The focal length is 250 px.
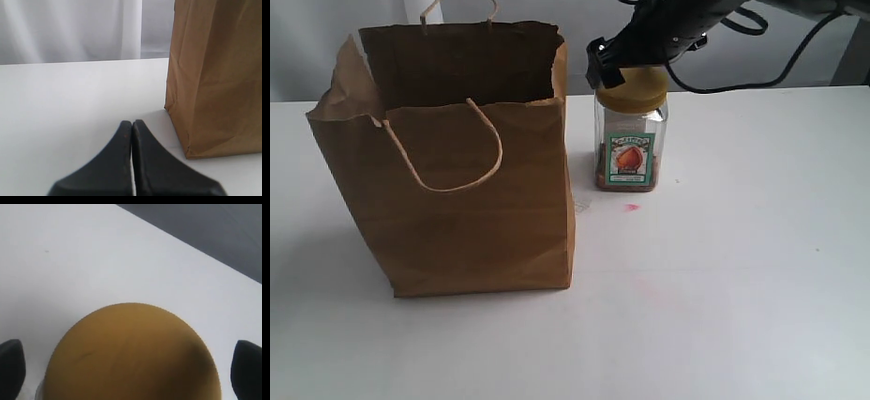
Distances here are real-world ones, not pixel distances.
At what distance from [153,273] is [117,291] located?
0.054 m

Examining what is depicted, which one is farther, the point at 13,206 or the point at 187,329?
the point at 13,206

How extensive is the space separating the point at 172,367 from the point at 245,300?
0.773 feet

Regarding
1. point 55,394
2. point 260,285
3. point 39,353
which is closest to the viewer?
point 55,394

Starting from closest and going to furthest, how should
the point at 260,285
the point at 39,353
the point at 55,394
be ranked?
the point at 55,394 → the point at 39,353 → the point at 260,285

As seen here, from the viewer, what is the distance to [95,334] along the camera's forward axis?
14.1cm

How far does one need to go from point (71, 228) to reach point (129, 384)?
0.898 ft

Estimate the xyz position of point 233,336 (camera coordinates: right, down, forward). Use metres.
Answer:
(0.125, 0.042, 0.314)

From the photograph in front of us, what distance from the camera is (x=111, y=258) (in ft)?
1.108

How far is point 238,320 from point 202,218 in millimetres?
232

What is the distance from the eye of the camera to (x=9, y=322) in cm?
29.6

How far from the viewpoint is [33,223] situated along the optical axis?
0.346 meters

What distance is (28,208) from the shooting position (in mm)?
354

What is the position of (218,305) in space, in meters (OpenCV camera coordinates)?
(0.111, 0.004, 0.327)

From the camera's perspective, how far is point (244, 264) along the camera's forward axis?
47.2 centimetres

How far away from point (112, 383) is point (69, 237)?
26.1 centimetres

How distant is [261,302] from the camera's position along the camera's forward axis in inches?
13.14

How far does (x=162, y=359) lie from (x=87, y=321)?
47mm

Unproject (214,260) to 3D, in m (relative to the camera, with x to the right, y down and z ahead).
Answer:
(0.114, -0.057, 0.350)

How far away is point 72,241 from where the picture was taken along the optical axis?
13.44 inches

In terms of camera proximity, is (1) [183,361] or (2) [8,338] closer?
(1) [183,361]

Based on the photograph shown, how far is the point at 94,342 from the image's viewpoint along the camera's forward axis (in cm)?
13.8
